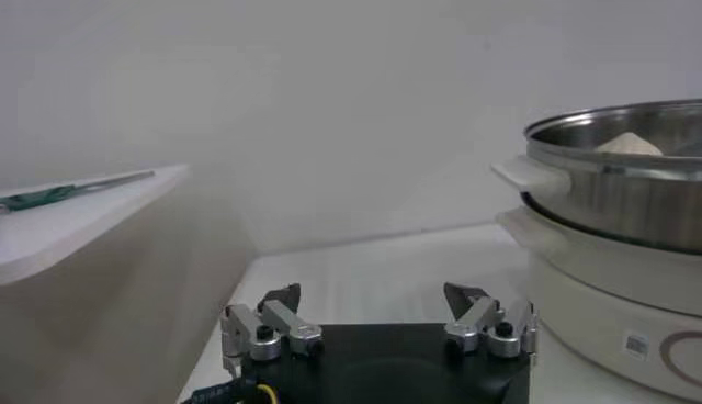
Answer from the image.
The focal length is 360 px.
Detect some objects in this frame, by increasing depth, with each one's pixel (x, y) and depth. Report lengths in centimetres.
1. stainless steel steamer pot: [656, 202], 26.5 cm
2. white electric cooker: [635, 312], 30.2 cm
3. white shelf board: [32, 240], 30.4 cm
4. green screwdriver: [21, 201], 44.1 cm

